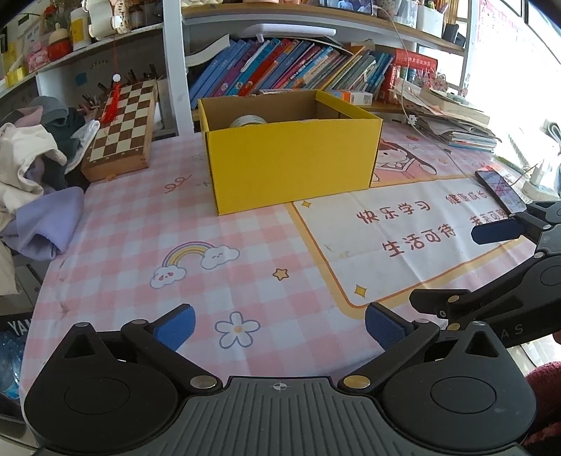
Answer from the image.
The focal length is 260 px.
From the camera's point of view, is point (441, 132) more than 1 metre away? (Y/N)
N.
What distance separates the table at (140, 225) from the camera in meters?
About 0.330 metres.
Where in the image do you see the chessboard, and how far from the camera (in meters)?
(121, 129), 0.435 metres
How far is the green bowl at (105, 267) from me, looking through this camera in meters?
Not in the image.
